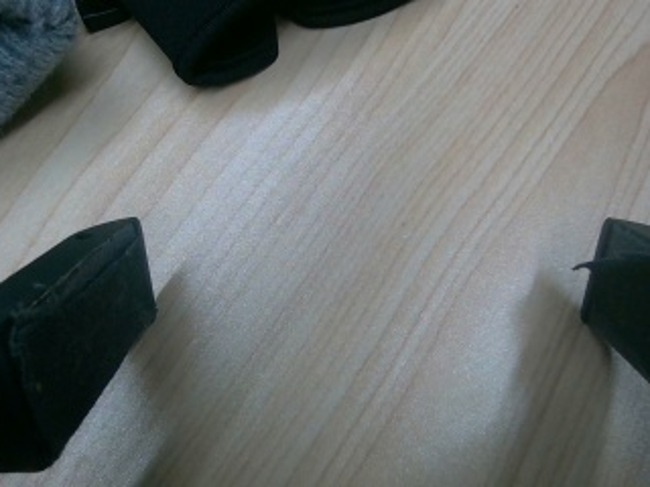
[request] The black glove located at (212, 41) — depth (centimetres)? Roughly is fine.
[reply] 11cm.
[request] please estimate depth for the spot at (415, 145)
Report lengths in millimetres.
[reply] Looks like 111mm.
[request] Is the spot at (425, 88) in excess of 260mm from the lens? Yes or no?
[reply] no
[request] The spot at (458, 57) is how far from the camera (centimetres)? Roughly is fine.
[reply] Close to 12cm.
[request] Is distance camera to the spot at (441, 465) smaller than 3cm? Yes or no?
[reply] no
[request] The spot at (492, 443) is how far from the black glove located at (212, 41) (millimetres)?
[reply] About 108mm, straight-line.
